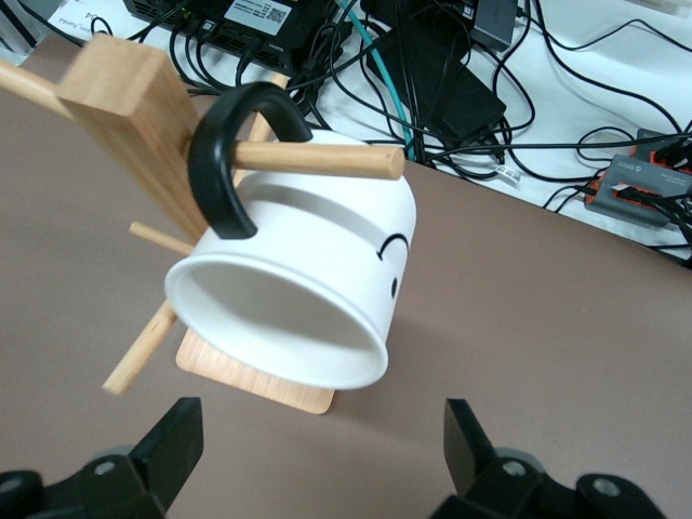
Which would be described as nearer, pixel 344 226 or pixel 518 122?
pixel 344 226

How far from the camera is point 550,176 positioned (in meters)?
0.529

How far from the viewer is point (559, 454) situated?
0.417 m

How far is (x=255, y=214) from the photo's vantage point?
0.504 feet

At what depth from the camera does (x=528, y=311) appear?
463 millimetres

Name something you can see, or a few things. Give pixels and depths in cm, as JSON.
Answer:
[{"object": "thin black handle", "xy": [226, 162], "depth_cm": 13.4}]

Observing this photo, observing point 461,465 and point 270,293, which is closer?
point 461,465

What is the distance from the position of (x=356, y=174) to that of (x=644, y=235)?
0.534m

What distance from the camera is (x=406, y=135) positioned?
51.0 centimetres

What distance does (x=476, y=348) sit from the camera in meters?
0.446

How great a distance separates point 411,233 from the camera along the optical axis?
0.636 ft

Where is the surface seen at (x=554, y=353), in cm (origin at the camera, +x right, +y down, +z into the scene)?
(22.1, 9.6, 45.0)

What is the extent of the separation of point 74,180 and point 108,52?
1.421 feet

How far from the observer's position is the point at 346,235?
15.4cm

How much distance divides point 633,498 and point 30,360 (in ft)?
1.638

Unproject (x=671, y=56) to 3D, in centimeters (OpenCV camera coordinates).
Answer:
(46.7, -30.0, 60.3)

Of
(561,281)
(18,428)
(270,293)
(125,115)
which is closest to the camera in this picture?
(125,115)

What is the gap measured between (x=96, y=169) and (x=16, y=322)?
0.187 metres
